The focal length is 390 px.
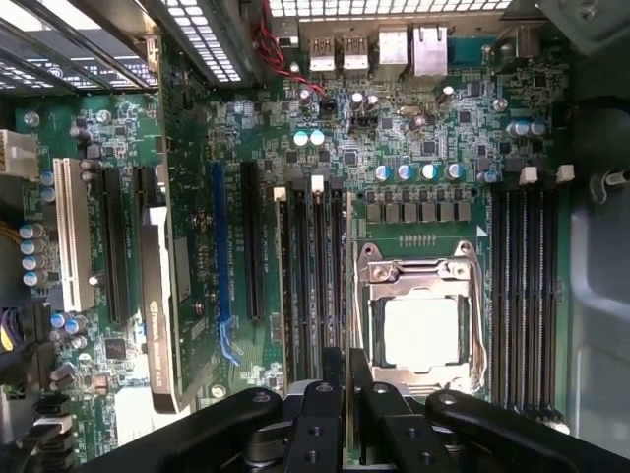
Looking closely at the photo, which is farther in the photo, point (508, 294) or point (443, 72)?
point (508, 294)

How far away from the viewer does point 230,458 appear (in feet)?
0.30

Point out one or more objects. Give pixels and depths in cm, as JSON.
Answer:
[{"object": "CPU socket", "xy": [421, 329], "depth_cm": 22.5}]

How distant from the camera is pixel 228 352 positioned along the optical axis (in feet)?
0.72

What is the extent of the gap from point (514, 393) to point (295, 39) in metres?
0.24

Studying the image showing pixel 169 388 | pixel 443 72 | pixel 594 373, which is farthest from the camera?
pixel 594 373

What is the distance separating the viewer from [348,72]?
0.694ft

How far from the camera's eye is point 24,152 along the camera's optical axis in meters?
0.21

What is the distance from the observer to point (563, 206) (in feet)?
0.74

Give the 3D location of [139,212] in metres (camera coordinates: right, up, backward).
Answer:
(-0.100, 0.016, -0.220)

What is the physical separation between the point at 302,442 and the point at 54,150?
229mm

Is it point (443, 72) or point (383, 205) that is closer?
point (443, 72)

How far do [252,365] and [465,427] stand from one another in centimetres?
16.2

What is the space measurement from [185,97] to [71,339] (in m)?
0.16

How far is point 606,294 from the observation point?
0.21 metres

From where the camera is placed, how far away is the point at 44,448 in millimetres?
226

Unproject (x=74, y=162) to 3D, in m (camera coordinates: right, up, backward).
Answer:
(-0.133, 0.044, -0.213)

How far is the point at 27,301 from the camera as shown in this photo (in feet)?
0.71
